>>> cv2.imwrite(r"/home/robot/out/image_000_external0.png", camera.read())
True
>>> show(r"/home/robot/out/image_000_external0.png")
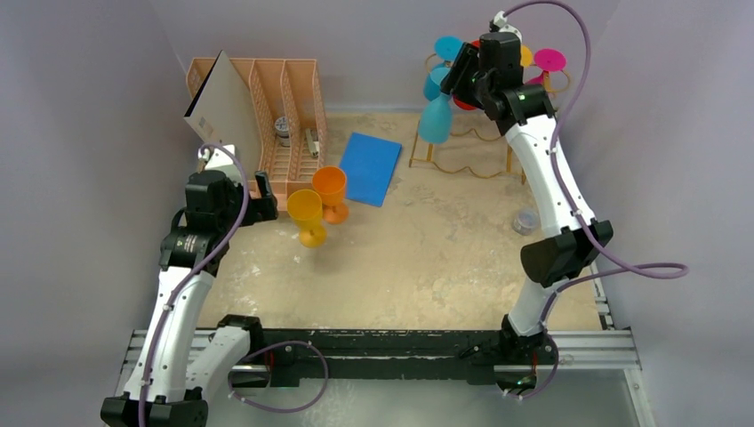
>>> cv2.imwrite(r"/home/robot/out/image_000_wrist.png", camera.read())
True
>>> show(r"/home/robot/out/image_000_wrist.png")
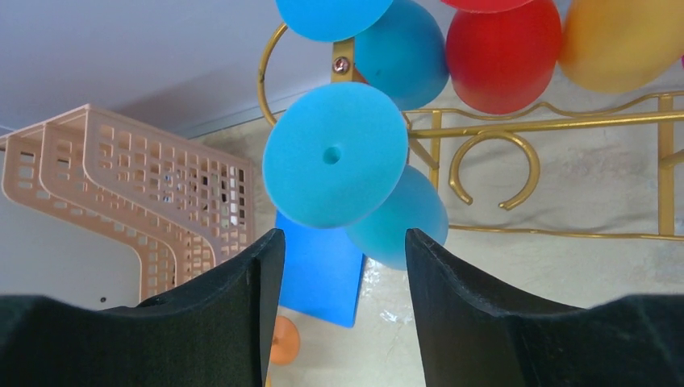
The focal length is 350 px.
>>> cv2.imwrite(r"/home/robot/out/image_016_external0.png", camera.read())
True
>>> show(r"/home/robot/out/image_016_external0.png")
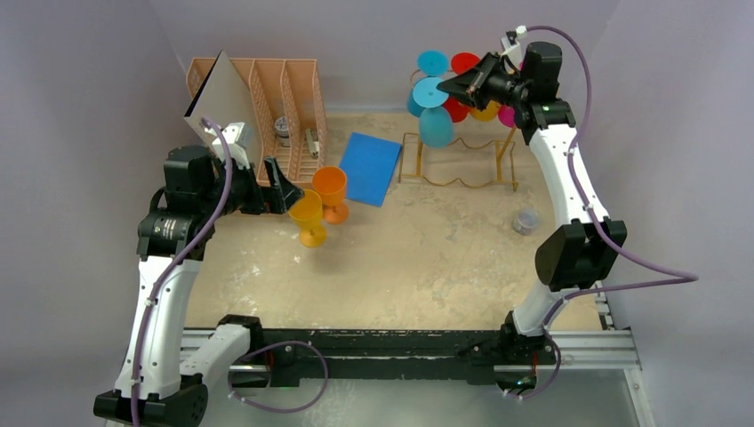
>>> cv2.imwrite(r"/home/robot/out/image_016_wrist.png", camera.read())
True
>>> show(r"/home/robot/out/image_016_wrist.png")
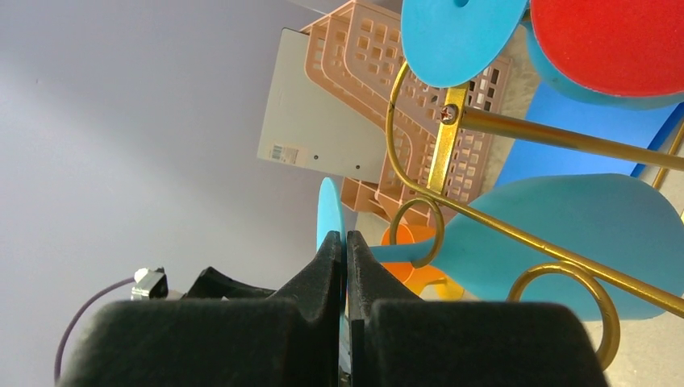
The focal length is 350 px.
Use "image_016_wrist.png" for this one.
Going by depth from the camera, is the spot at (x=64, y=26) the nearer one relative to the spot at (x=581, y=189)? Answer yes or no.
no
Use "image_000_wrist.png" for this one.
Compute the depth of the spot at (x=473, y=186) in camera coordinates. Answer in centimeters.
about 46.5 centimeters
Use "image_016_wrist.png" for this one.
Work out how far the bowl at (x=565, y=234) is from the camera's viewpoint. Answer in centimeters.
about 16.3 centimeters
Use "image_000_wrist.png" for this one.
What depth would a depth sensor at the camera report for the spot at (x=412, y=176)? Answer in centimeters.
about 24.4 centimeters
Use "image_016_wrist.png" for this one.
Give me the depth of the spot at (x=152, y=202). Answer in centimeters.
about 75.0 centimeters
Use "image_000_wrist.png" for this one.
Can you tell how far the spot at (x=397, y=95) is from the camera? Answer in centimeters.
about 28.8 centimeters
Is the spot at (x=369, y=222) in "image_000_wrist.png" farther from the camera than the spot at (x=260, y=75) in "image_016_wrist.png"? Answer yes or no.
no
